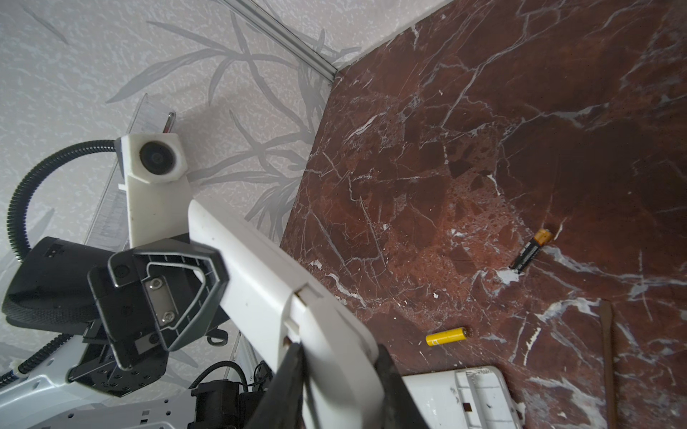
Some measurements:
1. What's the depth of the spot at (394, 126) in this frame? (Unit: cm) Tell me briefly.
Measured from the camera, the spot at (394, 126) is 42.3 centimeters away.
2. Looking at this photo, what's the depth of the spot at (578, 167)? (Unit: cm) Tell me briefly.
Along the camera's viewing axis, the spot at (578, 167) is 20.9 centimeters out.
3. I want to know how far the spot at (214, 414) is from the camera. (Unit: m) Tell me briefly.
The depth of the spot at (214, 414) is 0.387 meters.
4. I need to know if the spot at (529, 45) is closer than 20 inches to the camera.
yes
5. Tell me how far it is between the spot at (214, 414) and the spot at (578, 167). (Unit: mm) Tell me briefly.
The spot at (214, 414) and the spot at (578, 167) sit about 555 millimeters from each other.
